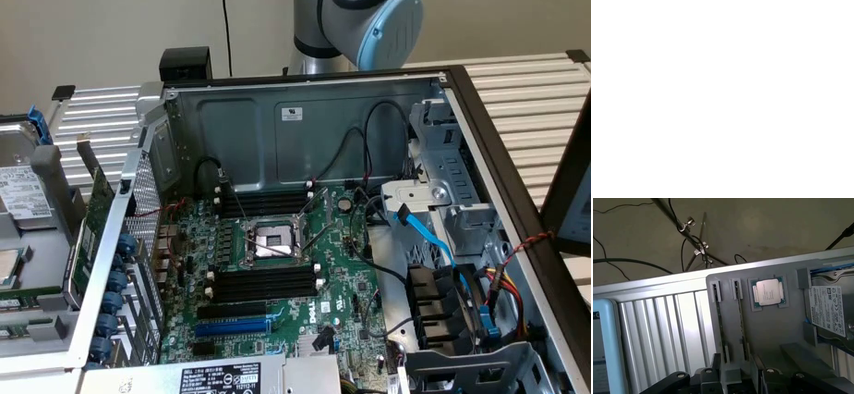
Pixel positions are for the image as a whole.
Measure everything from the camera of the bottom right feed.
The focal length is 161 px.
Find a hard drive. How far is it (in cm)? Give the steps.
Location: (832, 312)
Edges: (829, 267), (829, 342)
Size in the image = 342 - 267 = 75 px
Physical size: about 10.5 cm
Distance from the camera = focal length * physical size / size in the image = 161 * 10.5 / 75 = 22.5 cm
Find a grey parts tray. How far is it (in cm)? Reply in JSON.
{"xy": [776, 333], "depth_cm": 28.8}
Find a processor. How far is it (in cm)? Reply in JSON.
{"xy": [769, 292], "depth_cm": 27.1}
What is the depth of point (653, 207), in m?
1.132
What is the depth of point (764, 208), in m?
1.108
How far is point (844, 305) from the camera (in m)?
0.182
